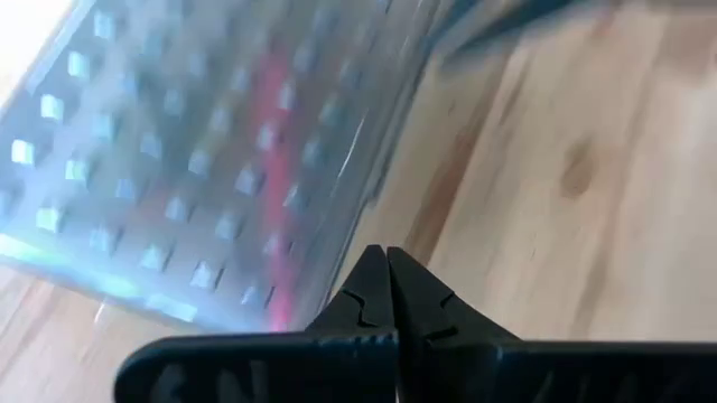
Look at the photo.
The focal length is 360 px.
Query: what is distance of point (666,72) to the camera
No need to be exact.
Result: Approximately 26 cm.
Query: Depth to point (658,241), please. No need to be exact.
Result: Approximately 23 cm.
Query: Give me the range from the camera to point (374,205). No need to be exact.
Result: Approximately 20 cm.
Query: Give me the depth of point (648,253). No need to be exact.
Result: Approximately 23 cm.
